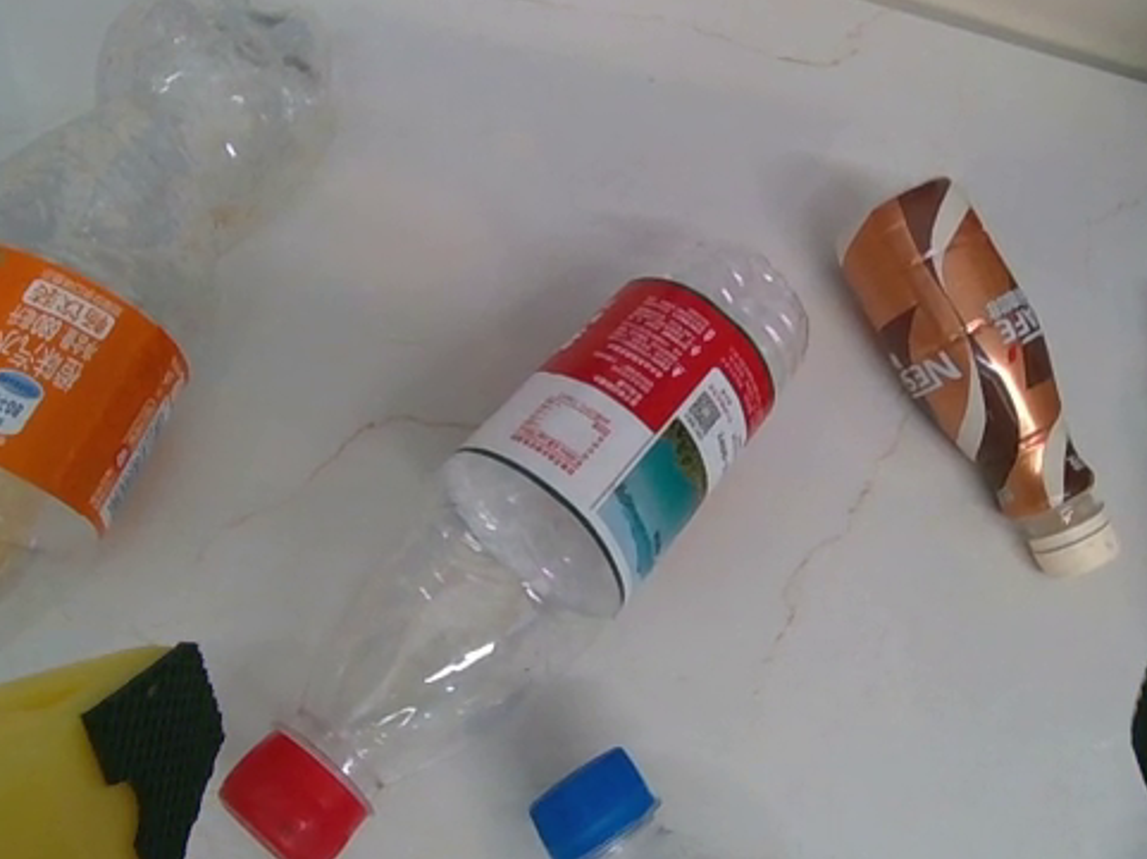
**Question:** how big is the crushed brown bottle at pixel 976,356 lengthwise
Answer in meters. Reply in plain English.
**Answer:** At its longest, the crushed brown bottle at pixel 976,356 measures roughly 0.16 m.

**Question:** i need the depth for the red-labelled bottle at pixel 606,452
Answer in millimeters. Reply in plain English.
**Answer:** From where the picture was taken, the red-labelled bottle at pixel 606,452 is about 265 mm away.

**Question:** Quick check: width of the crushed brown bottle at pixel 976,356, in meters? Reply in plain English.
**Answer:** To grasp the crushed brown bottle at pixel 976,356, the gripper must open about 0.05 m.

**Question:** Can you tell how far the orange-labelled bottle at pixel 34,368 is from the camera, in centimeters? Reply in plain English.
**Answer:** The camera sees the orange-labelled bottle at pixel 34,368 at a depth of 21 cm.

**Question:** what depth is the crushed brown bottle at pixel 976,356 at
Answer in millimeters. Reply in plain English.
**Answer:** The crushed brown bottle at pixel 976,356 sits 359 mm from the camera.

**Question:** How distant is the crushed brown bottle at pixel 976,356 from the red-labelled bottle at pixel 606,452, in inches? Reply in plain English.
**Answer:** Measured point to point, the red-labelled bottle at pixel 606,452 and the crushed brown bottle at pixel 976,356 are 7 in apart.

